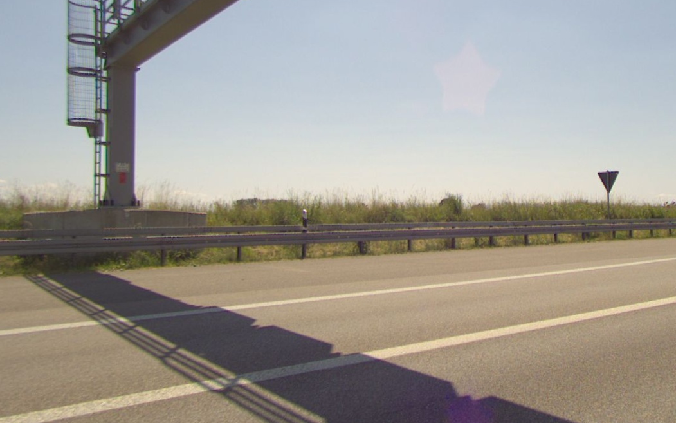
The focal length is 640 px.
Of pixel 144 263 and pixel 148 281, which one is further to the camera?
pixel 144 263

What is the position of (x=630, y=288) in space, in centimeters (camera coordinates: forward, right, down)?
(1088, 521, 133)

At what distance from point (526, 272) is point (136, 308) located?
26.5ft

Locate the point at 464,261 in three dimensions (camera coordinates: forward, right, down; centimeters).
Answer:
(1622, 329, 126)

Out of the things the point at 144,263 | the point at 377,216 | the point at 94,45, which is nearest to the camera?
the point at 144,263

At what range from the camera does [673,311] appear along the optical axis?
8.40 metres

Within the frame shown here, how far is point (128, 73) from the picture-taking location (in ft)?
60.1

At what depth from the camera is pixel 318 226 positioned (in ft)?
61.5

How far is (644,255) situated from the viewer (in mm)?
17845

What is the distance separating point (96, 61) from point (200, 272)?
7.09 m

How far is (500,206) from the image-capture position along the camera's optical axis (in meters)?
27.7

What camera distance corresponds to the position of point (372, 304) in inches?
375

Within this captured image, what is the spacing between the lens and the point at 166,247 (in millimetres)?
16119

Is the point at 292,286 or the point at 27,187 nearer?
the point at 292,286

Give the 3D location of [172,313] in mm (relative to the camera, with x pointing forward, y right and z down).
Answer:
(9045, -2212, 1332)

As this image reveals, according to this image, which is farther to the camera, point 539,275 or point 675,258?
point 675,258

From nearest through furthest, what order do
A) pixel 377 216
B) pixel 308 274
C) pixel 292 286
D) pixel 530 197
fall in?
pixel 292 286 < pixel 308 274 < pixel 377 216 < pixel 530 197

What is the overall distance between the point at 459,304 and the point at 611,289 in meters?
3.28

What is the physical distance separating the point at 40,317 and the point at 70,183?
35.7 ft

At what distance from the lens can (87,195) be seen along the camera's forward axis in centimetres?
1984

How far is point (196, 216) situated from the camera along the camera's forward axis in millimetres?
18823

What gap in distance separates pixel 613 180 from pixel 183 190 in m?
20.9

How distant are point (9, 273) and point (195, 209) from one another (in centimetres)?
710
